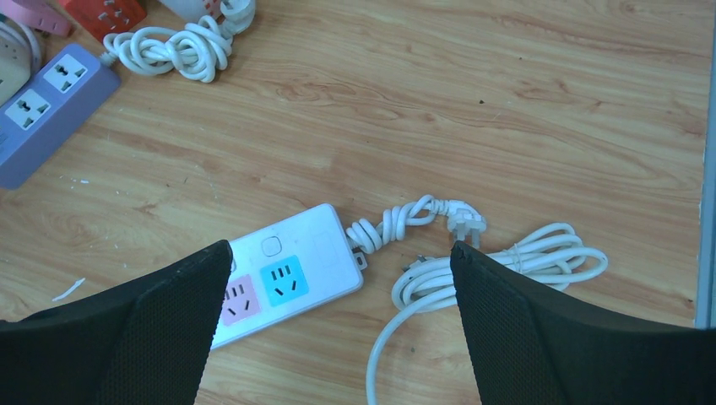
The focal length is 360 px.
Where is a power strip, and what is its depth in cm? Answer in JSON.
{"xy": [294, 266], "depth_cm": 30.4}
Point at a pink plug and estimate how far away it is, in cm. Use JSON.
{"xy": [56, 24], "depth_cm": 38.9}
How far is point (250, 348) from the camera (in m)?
0.317
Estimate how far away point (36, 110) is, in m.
0.352
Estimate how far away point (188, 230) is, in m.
0.347
